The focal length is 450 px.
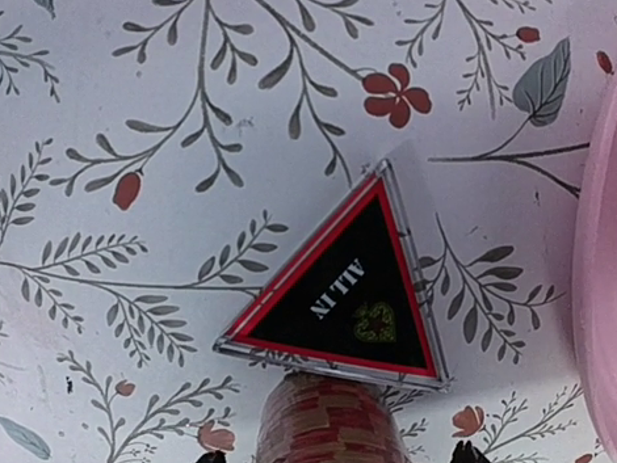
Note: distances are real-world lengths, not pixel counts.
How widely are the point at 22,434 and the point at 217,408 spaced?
7.7 cm

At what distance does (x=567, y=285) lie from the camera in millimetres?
126

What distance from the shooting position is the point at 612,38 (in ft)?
0.389

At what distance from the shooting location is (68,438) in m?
0.127

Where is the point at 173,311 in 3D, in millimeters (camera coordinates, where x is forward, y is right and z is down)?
(123, -39, 23)

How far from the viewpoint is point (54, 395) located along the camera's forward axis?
0.125 m

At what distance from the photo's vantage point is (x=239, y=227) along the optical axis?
12.2cm

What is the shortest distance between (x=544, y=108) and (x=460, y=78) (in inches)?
1.14

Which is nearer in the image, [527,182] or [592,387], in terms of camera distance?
[592,387]

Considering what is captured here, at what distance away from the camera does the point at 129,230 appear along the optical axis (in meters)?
0.121

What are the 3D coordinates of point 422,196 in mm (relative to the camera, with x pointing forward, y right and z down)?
(122, 32, -10)

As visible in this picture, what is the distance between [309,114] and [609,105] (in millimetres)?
80

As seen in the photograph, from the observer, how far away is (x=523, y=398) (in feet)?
0.426

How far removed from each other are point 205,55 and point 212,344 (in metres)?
0.082

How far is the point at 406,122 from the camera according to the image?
0.394 feet

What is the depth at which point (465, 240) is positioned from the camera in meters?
0.124

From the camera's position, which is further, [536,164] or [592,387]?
[536,164]

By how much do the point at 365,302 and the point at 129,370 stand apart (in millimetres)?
74

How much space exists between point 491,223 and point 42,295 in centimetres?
13.8

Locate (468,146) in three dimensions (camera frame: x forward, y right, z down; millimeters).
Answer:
(121, 45, -25)
